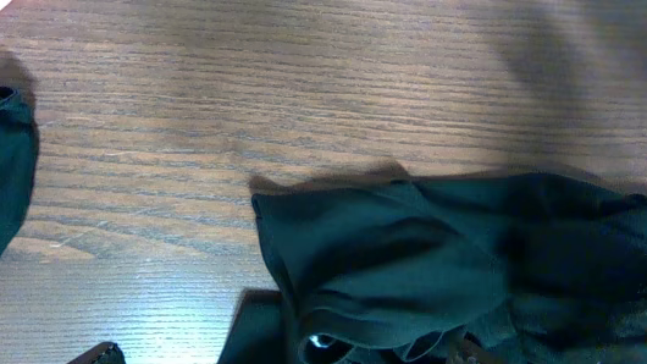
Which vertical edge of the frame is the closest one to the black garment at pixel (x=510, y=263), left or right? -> right
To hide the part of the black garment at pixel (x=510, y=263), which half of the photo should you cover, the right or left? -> right
